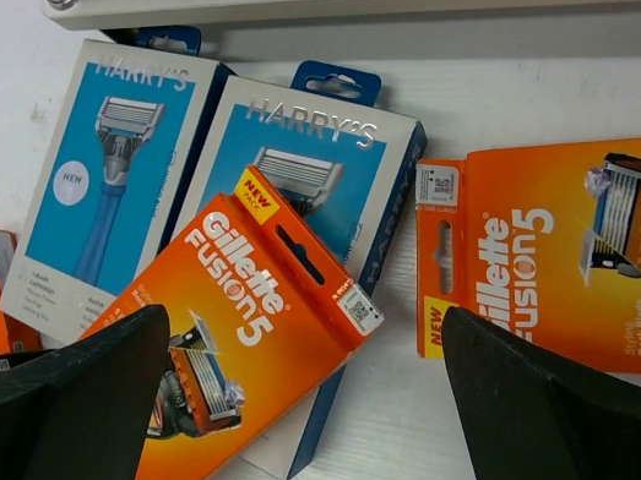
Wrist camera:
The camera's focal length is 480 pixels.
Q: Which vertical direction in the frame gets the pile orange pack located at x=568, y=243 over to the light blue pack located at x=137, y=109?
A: up
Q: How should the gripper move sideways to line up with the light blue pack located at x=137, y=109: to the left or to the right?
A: left
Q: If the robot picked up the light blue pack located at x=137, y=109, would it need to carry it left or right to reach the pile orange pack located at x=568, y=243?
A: right
